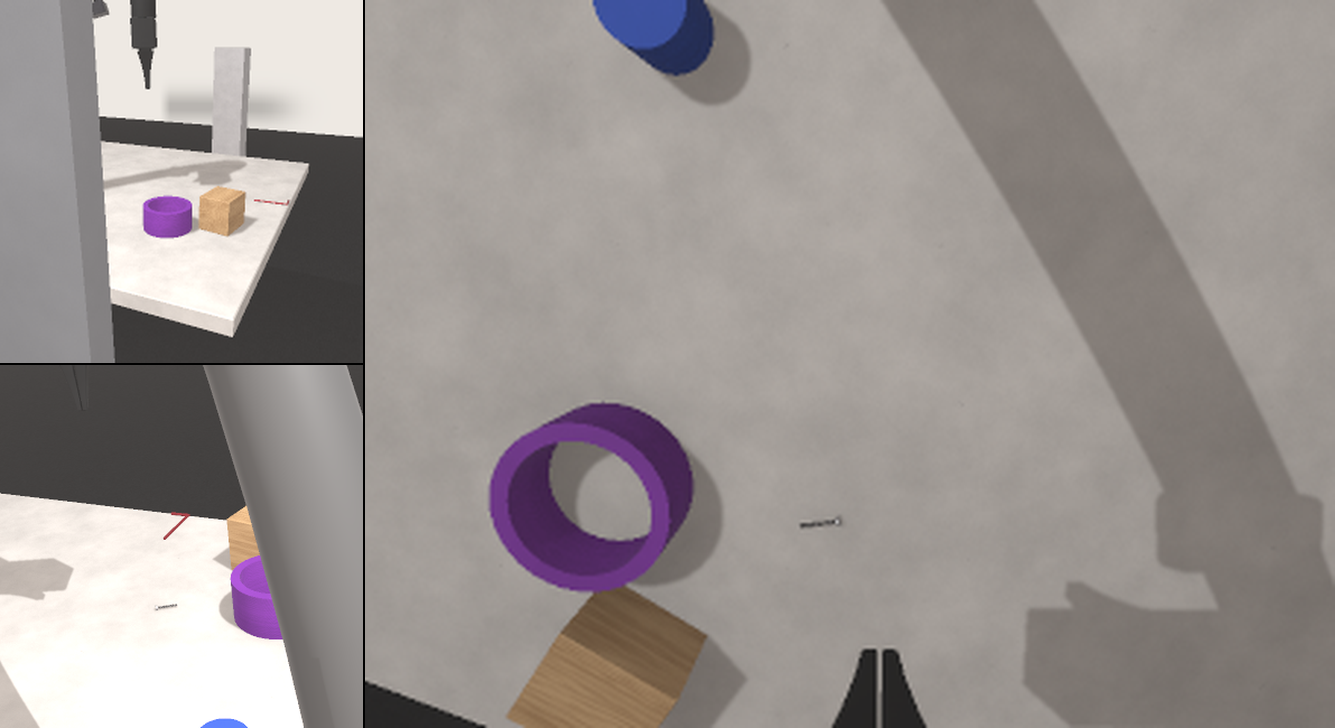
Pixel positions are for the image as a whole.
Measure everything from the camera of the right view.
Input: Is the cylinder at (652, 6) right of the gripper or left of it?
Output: Left.
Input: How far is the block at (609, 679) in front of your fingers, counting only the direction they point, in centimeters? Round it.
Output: 19 centimeters.
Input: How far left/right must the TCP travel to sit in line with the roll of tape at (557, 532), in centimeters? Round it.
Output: Left 19 centimeters.
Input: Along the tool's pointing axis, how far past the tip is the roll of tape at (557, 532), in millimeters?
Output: 234 millimeters.
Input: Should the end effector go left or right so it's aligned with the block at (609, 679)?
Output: Left.
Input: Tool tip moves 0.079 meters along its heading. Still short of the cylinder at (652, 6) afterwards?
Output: Yes.
